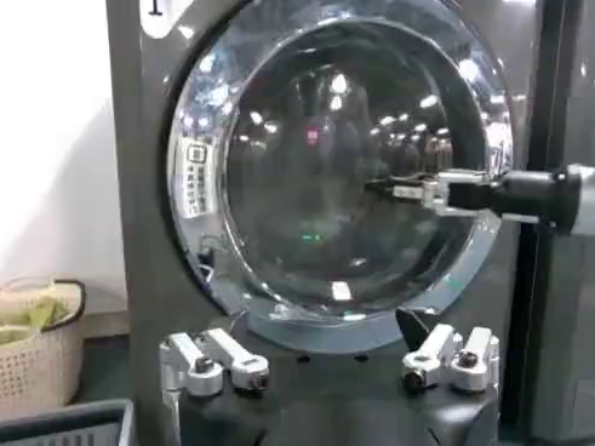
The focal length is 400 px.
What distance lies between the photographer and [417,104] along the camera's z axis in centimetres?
60.6

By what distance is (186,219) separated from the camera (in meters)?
0.53

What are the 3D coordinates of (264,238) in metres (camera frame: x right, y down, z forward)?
(-0.048, 0.023, 0.597)

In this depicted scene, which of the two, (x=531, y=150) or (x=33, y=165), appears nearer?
(x=531, y=150)

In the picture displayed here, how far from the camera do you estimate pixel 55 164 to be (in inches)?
47.77

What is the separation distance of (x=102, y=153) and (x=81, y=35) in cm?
33.9

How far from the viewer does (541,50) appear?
0.71m

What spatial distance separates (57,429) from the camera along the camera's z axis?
55.5 cm

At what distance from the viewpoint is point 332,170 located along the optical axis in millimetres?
598

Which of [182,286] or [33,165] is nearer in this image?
[182,286]

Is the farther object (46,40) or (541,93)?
(46,40)

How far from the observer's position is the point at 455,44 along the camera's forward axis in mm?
561

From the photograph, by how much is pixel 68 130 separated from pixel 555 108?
1260mm

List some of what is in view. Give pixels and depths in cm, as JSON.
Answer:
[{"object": "door", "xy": [320, 158], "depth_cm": 59.2}]

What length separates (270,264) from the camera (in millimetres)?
587

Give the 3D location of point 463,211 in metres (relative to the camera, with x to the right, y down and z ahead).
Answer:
(0.154, -0.010, 0.366)

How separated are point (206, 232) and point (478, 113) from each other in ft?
1.42

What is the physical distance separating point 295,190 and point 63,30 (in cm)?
101.1
